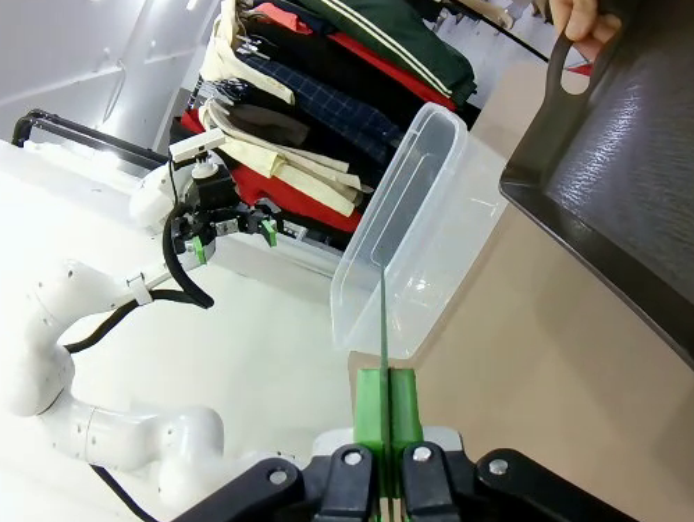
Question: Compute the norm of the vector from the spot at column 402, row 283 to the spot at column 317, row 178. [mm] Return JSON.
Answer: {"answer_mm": 1312}

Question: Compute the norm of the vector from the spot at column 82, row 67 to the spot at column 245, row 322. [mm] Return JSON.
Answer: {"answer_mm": 2346}

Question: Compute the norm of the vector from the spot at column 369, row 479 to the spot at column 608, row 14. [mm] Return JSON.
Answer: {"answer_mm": 378}

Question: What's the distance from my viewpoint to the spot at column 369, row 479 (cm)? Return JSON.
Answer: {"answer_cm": 10.1}

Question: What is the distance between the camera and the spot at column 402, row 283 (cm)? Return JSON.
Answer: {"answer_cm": 57.3}

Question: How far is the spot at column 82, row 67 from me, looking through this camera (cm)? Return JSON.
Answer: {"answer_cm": 293.3}

